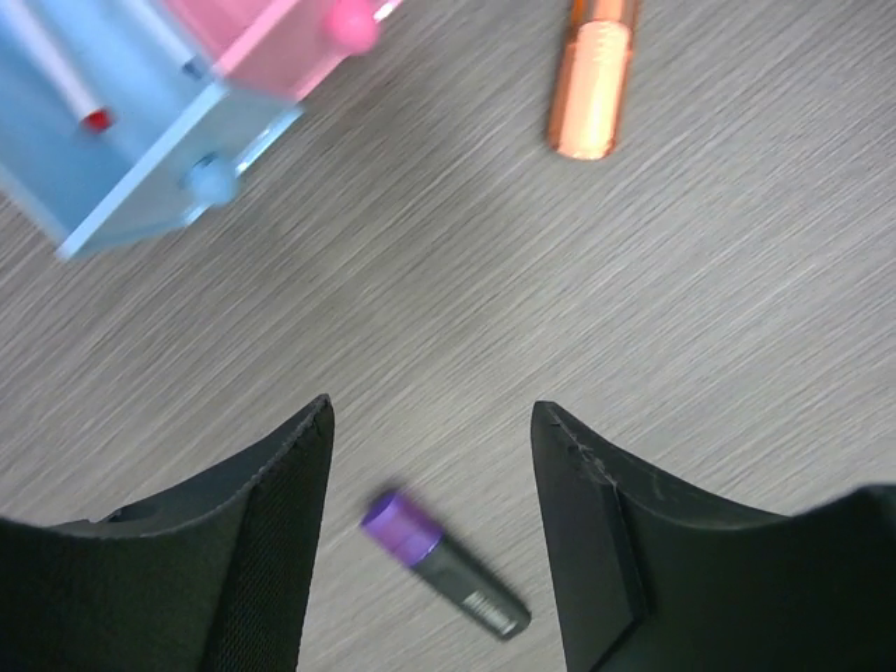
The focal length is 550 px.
I need to move sideways to line up with the pink bin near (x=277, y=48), and the move is 4.9 centimeters left.
From the look of it, the purple highlighter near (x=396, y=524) is 26.6 centimeters from the camera.
Measured sideways from the fingers, the position of the purple highlighter is 2.2 centimeters left.
